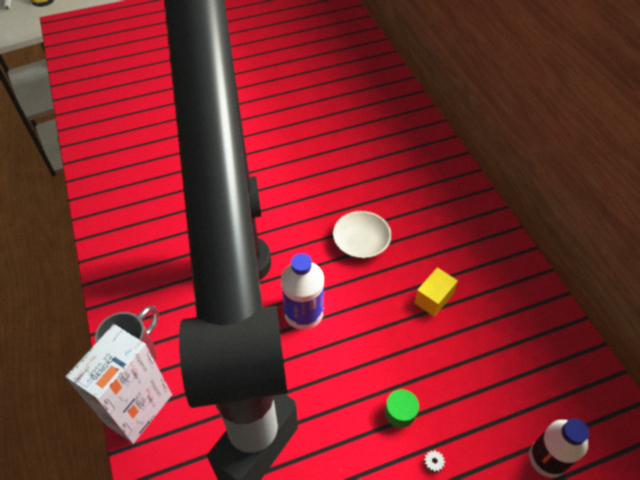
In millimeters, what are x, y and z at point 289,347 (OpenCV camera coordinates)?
(-48, 171, 949)

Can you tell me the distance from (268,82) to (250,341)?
1.021 m

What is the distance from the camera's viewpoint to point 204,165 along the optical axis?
0.439m

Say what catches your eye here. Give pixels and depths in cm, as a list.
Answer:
- box (121, 383): 75.5 cm
- cylinder (401, 408): 85.8 cm

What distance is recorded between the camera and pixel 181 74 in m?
0.460

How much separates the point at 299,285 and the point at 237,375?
1.568 feet

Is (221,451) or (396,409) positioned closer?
(221,451)

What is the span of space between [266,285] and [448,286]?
303mm

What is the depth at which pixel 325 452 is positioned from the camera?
852 millimetres

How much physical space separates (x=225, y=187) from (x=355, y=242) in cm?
64.3

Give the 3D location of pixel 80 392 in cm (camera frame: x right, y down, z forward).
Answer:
(-30.7, 19.5, 76.5)

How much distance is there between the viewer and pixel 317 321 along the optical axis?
96.6 cm

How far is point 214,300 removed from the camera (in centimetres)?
41.7

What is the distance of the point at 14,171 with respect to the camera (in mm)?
2097

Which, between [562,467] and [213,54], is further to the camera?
[562,467]

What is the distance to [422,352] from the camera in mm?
944

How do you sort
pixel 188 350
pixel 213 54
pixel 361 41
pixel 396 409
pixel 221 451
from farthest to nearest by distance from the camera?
pixel 361 41 > pixel 396 409 > pixel 221 451 > pixel 213 54 > pixel 188 350

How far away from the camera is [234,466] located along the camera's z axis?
0.524 metres
